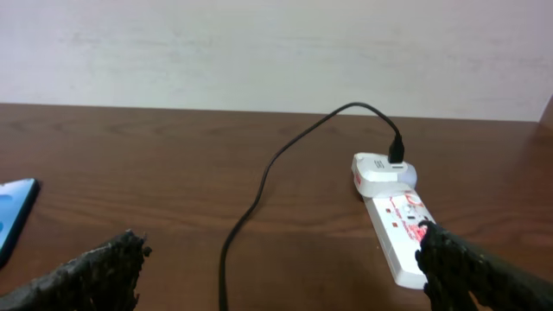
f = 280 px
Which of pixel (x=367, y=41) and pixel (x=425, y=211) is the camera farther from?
Pixel (x=367, y=41).
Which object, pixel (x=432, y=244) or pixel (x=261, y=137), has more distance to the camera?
Pixel (x=261, y=137).
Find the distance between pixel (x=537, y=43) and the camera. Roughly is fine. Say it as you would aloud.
Fifty-four centimetres.
